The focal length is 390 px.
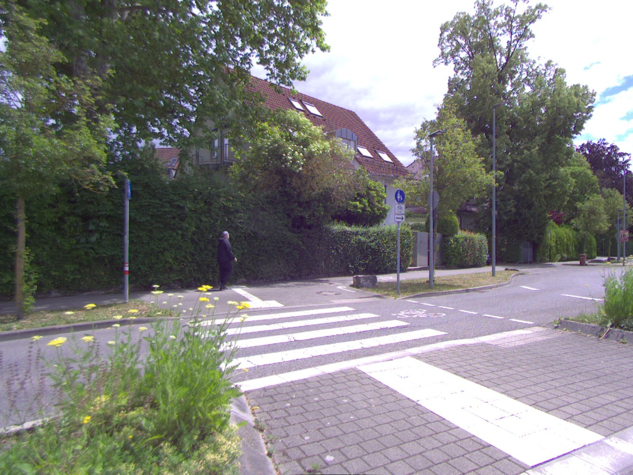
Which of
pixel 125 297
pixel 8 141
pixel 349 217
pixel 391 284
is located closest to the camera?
pixel 8 141

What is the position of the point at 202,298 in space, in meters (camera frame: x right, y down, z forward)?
(-2.83, 1.46, 9.87)

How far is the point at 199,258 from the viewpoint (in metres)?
12.8

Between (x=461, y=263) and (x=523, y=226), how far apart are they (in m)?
9.24

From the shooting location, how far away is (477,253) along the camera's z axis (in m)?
26.3

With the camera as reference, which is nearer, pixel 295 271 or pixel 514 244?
pixel 295 271

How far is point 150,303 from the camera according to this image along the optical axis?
8.96m

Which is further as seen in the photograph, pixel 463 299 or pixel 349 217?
pixel 349 217

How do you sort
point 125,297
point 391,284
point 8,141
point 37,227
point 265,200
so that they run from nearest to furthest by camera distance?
1. point 8,141
2. point 125,297
3. point 37,227
4. point 391,284
5. point 265,200

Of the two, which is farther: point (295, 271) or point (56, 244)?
point (295, 271)

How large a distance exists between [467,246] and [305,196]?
14.4 m

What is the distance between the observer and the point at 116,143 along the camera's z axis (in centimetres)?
1216

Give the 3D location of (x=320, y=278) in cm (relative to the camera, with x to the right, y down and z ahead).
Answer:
(16, 149, 1477)

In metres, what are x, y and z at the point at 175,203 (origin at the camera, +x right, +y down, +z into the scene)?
(-4.20, -0.98, 11.91)

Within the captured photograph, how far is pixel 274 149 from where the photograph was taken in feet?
46.0

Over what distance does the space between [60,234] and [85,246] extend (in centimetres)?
59

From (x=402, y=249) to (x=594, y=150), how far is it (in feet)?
236

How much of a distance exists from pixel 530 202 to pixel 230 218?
92.2 ft

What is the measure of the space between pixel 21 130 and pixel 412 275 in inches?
543

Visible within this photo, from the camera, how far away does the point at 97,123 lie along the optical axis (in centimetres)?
743

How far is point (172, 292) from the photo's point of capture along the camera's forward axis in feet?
35.2

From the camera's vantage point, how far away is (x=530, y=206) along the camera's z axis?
2979cm

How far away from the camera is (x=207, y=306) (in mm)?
8679
